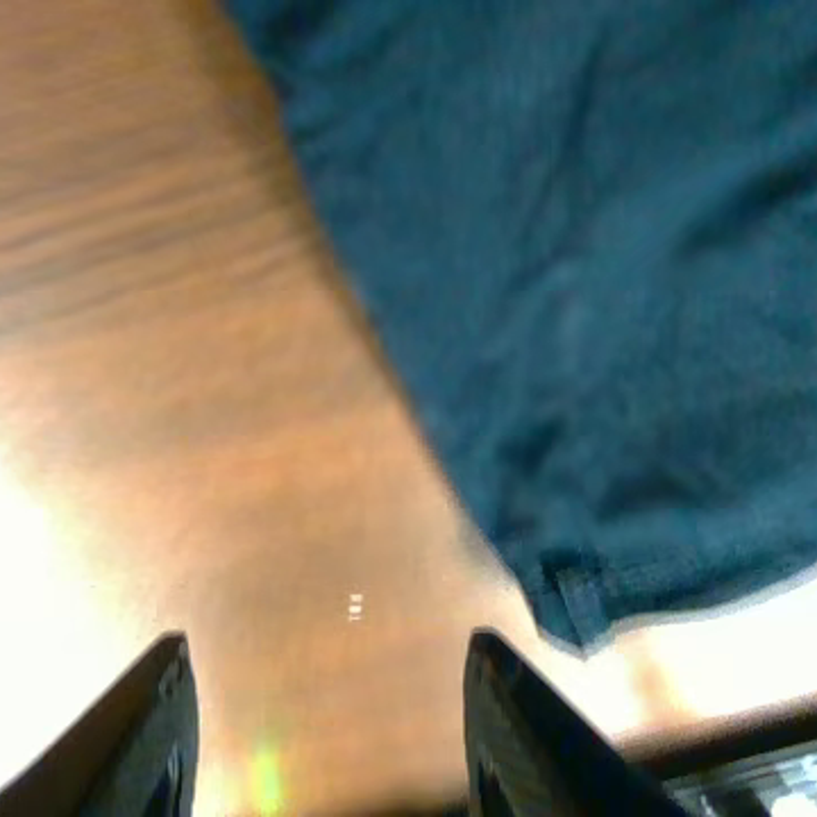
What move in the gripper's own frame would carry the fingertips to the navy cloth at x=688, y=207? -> 10.1 centimeters to the right, 3.2 centimeters up and 14.2 centimeters forward
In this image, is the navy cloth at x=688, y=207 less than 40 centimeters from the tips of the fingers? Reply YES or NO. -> YES
